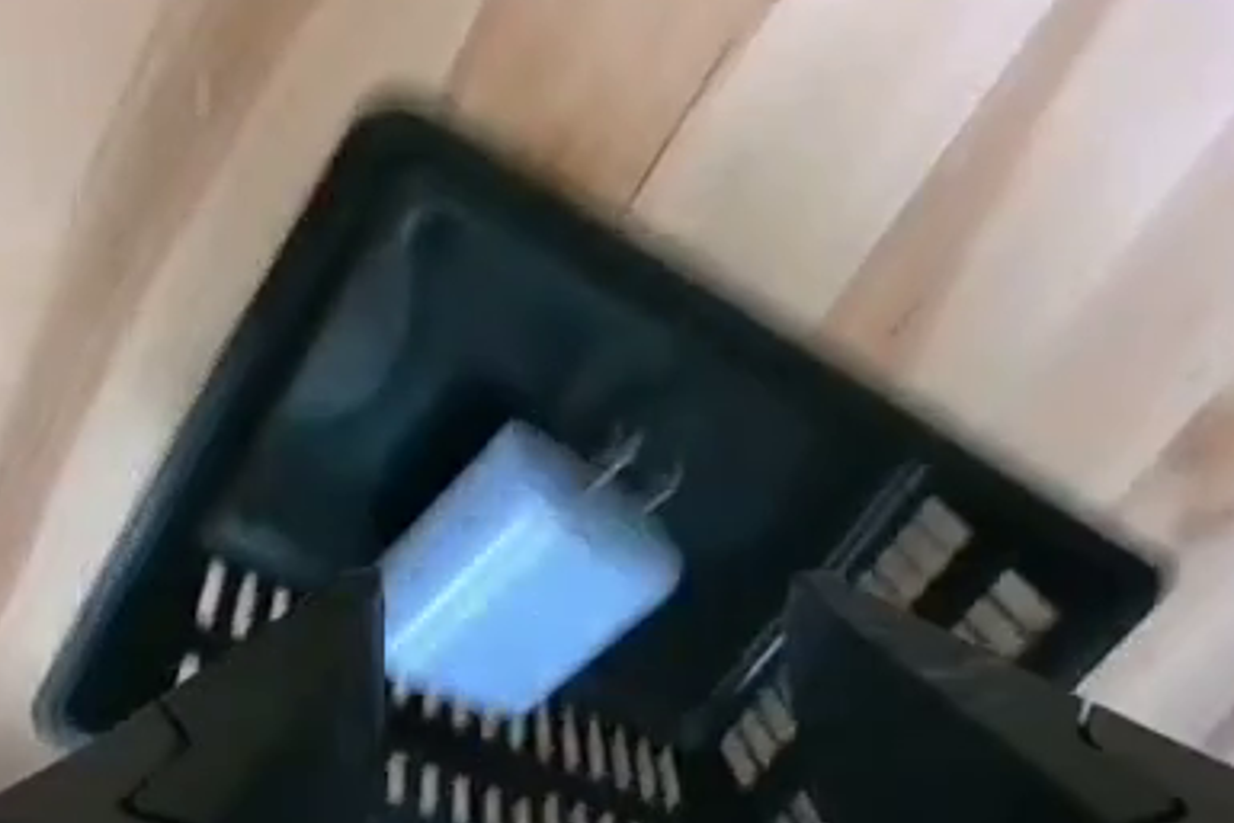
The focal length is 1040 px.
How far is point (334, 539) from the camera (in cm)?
20.2
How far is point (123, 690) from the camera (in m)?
0.163
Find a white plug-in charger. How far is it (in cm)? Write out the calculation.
Location: (504, 562)
Edges: (421, 687), (613, 481)
Span in pixels = sqrt((613 - 421)^2 + (687 - 481)^2) = 282 px
Real span ≈ 5.3 cm
Depth = focal length * real span / span in pixels = 1040 * 5.3 / 282 = 19.5 cm
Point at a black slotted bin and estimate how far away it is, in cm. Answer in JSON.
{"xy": [421, 171], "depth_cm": 15.6}
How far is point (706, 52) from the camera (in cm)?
17.6
